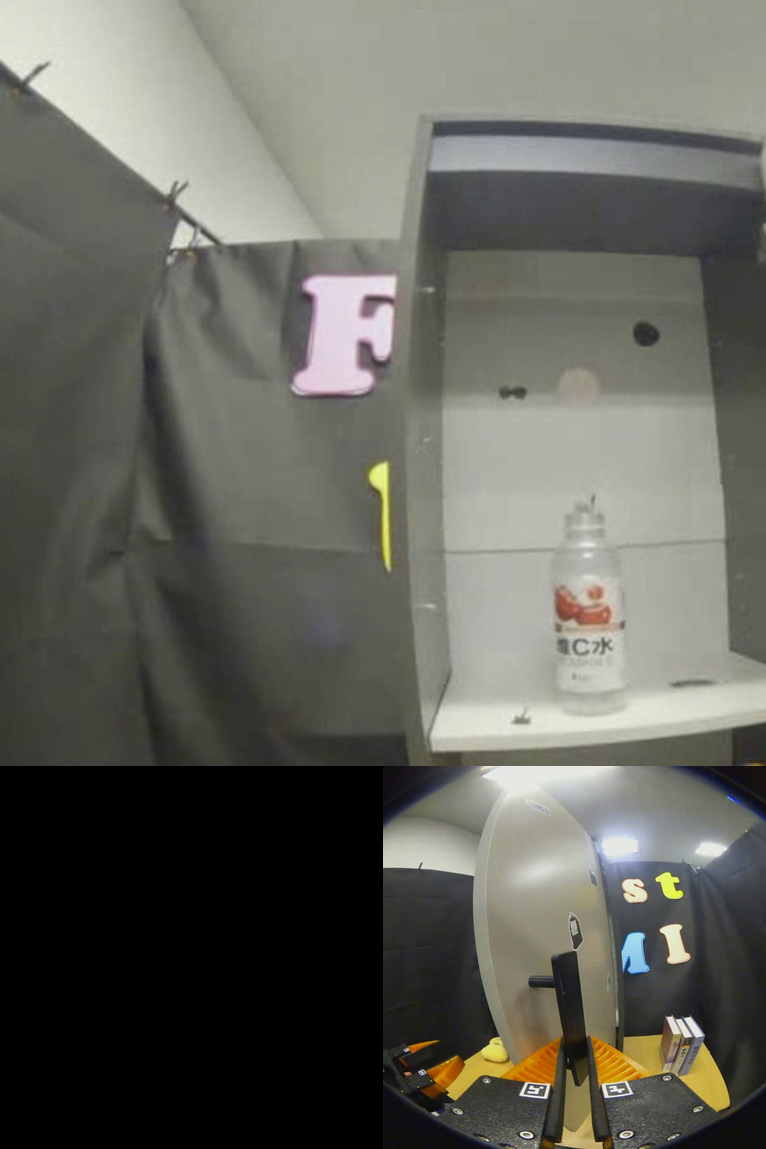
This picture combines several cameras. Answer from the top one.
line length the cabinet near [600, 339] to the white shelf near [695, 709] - 0.484 m.
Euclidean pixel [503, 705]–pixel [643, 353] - 0.481 m.
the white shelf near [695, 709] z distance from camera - 0.361 m.
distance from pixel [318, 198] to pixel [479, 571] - 2.603 m.
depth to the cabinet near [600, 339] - 0.695 m.
